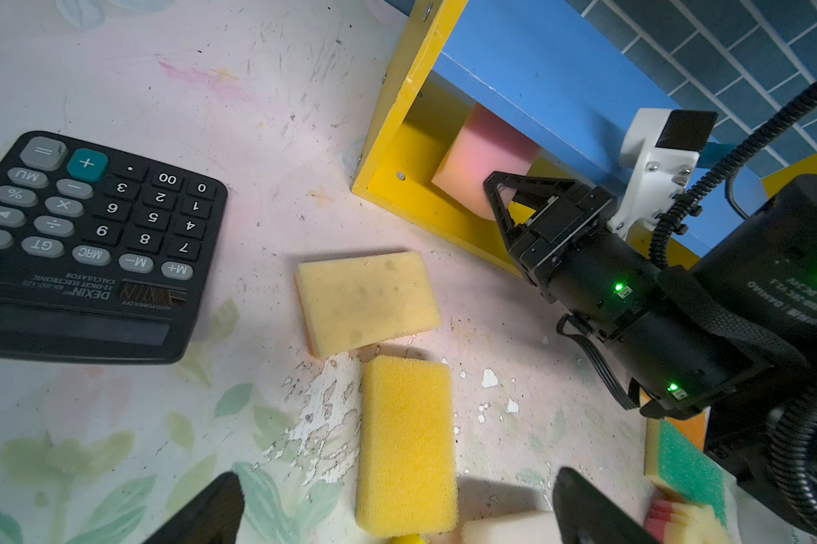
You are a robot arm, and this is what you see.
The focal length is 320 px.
Input: Find the calculator in the camera frame (x forward, y left, z up) and report its coordinates in mm.
Output: (192, 185, 40)
